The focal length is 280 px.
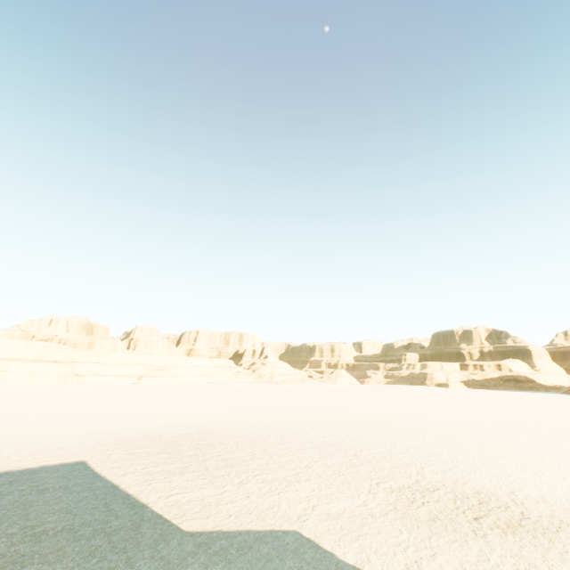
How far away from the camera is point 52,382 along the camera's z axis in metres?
63.3

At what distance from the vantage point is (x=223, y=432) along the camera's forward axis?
21.2m

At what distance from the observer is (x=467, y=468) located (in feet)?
47.1

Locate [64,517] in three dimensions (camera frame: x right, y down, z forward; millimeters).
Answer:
(-6792, 7176, 8781)

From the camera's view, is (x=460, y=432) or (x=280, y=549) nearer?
(x=280, y=549)

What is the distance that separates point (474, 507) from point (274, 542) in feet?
24.4

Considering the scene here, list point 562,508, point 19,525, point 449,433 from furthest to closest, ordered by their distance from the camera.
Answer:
point 449,433
point 562,508
point 19,525

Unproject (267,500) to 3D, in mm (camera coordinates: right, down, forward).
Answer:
(-628, 7777, 10305)

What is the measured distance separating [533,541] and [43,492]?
16.1 m

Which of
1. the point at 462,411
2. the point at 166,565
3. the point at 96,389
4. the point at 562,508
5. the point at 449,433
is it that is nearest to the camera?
the point at 166,565

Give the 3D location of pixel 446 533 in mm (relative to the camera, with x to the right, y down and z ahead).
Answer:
(4755, 7322, 8383)

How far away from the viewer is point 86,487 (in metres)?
11.0

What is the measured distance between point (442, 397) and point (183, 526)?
2425 inches

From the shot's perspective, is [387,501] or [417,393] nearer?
[387,501]

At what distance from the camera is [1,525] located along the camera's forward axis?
27.1ft

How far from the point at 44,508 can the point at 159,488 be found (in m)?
3.51

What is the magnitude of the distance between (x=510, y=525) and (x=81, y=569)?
39.5 ft

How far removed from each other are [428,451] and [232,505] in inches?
512

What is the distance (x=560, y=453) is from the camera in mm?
17422

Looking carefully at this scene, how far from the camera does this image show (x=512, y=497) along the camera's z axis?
11008 millimetres

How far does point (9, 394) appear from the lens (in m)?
44.3

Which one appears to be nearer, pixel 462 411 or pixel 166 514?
pixel 166 514

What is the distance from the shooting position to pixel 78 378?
2694 inches
